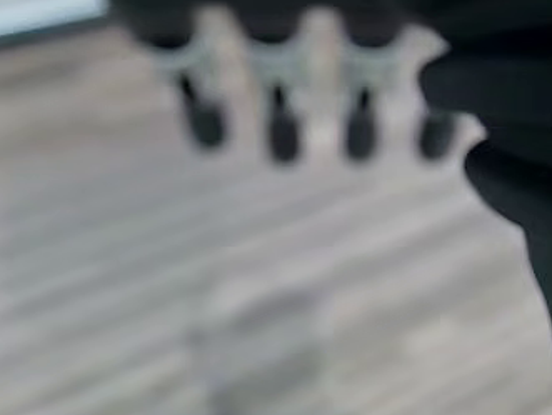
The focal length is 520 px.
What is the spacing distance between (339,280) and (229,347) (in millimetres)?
145

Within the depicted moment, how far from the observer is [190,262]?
1.962 ft

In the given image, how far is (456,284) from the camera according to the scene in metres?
0.607

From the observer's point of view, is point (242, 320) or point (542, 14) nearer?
point (542, 14)

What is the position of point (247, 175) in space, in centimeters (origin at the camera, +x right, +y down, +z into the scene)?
(-3.3, -3.8, 65.4)

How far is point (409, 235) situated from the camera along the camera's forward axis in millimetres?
633

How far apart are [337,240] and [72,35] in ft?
1.372

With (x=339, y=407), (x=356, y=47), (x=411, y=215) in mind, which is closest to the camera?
(x=356, y=47)

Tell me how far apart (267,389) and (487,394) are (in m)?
0.247

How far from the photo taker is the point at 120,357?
546 millimetres

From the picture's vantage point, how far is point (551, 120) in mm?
72

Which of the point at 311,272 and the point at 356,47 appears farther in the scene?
the point at 311,272

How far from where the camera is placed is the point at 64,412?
0.519 m

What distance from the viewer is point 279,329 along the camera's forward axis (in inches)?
22.40

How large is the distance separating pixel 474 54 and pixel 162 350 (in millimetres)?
523

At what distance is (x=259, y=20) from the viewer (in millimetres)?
136

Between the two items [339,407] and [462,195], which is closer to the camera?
[339,407]

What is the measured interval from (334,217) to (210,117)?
436mm

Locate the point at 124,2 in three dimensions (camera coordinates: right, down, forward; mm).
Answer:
(-37, -51, 144)

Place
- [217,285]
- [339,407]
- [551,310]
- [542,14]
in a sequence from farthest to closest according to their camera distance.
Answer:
1. [217,285]
2. [339,407]
3. [551,310]
4. [542,14]

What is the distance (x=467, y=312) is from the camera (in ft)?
1.936

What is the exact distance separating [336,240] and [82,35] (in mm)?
409

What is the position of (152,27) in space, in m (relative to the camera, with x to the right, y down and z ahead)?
(-0.030, -0.045, 0.142)
